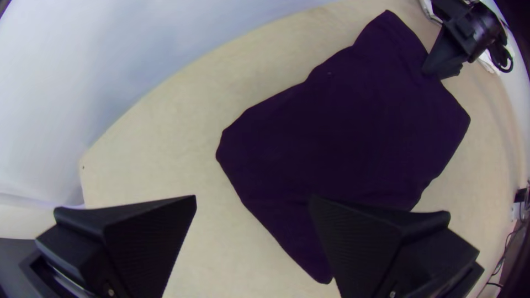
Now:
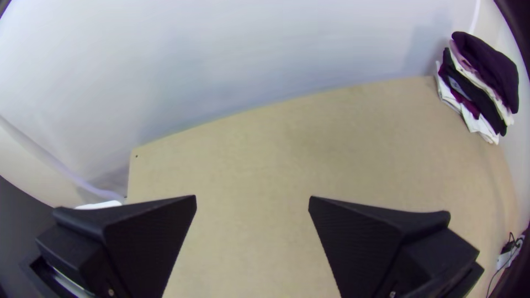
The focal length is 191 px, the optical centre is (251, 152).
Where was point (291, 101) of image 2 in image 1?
[229, 43]
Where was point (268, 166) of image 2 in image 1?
[210, 142]
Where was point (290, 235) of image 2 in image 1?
[259, 233]
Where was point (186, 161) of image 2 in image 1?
[123, 159]
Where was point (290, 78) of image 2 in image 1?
[225, 16]
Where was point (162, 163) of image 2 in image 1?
[103, 168]
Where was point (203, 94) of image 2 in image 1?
[125, 71]
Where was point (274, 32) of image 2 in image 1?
out of view
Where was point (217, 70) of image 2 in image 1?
[128, 38]
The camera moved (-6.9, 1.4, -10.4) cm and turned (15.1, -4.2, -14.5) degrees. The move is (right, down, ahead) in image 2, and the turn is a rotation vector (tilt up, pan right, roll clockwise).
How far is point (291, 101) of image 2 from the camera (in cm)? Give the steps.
Same point in image 1: (229, 43)
Lens distortion: too large to triangulate
Estimated depth ≈ 42.1 cm
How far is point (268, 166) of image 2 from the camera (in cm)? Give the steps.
Same point in image 1: (210, 142)
Lens distortion: small
Corrected for the turn = (210, 142) rotated by (-15.1, 4.2, 14.5) degrees = (221, 184)
Disparity in x = 221 − 268 = -47 px
Pixels from centre = 221 − 251 = -30 px
Depth = (focal length × move right − pixels from centre × move ahead) / disparity = (191 × (-6.9) − (-30) × (-10.4)) / (-47) = (-1317.9 − 312) / (-47) = -1629.9 / (-47) = 34.7 cm
